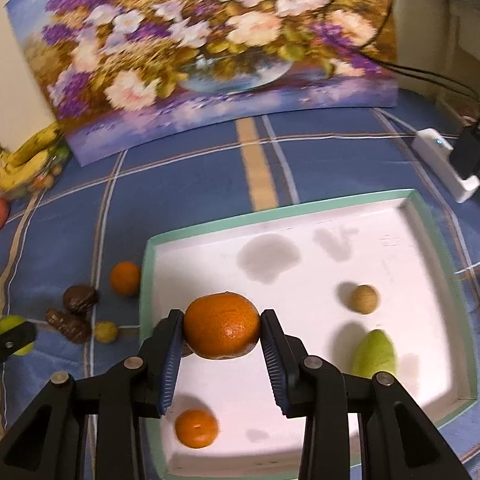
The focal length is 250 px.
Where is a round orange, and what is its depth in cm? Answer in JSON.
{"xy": [125, 275], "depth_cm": 23.2}
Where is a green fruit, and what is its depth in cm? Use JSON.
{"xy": [374, 355], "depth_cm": 14.4}
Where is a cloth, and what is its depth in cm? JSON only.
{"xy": [96, 220], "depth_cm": 31.2}
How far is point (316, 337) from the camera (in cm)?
19.1
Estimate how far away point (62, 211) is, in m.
0.344
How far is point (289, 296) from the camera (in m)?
0.213
